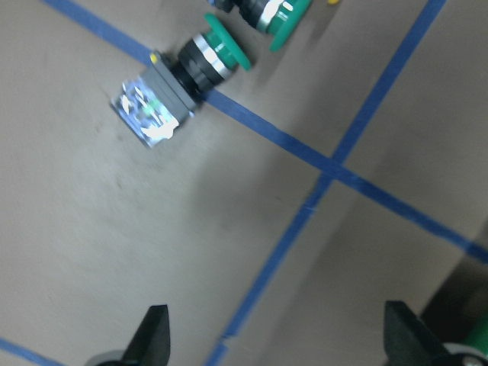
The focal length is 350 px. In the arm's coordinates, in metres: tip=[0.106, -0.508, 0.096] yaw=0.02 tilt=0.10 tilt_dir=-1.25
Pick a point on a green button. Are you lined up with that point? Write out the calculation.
Green button: at (206, 62)
Where the gripper would land: (259, 232)
Gap right in the image ≈ -0.033 m
Gap up in the image ≈ 0.119 m
Image right, in the arm's axes = (cos(yaw), sin(yaw)) = (cos(0.02), sin(0.02)) = (1.000, 0.020)
Image up, in the arm's axes = (-sin(yaw), cos(yaw)) = (-0.020, 1.000)
Move = gap right × image right + gap up × image up = -0.033 × (1.000, 0.020) + 0.119 × (-0.020, 1.000) = (-0.035, 0.118) m
Target = tip + move = (0.106, -0.508) + (-0.035, 0.118) = (0.071, -0.390) m
Length of the move = √((-0.035)² + 0.118²) = 0.123 m
Lined up (within 0.02 m)? 0.123 ≥ 0.02, so no
